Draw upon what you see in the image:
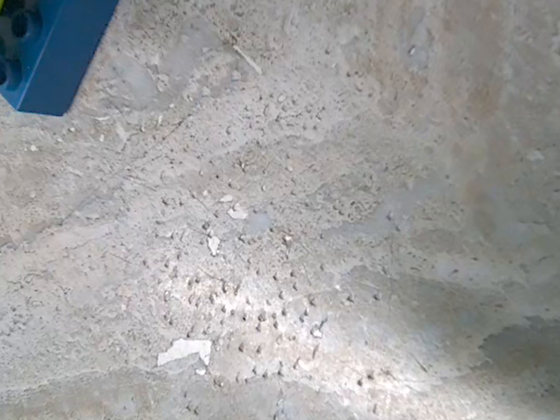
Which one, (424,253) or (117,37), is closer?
(424,253)

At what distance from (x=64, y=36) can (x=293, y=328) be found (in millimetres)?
107

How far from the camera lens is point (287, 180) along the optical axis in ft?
0.551

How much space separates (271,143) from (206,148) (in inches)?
0.83

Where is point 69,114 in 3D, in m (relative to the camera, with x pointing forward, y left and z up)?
(0.194, 0.071, 0.030)

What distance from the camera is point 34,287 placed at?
0.679 feet

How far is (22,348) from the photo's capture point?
21.1 cm

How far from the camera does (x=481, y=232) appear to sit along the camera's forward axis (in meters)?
0.150

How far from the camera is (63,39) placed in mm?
176

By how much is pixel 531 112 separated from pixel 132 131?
4.54 inches

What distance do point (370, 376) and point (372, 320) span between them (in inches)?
0.59

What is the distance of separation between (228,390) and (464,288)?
77 millimetres

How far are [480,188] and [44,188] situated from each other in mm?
142

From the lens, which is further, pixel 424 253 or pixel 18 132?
pixel 18 132

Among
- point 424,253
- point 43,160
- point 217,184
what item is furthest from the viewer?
point 43,160

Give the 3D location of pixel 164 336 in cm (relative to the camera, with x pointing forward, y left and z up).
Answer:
(18.8, 3.7, -3.8)

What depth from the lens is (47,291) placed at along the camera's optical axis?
0.672 ft

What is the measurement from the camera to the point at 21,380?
0.699 ft

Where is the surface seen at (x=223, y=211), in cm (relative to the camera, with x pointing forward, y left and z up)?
(17.6, 1.7, -0.1)

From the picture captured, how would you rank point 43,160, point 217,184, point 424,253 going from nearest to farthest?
point 424,253 < point 217,184 < point 43,160

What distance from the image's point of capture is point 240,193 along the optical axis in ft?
0.570

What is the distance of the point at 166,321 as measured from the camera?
0.614ft

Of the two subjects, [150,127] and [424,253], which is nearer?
[424,253]
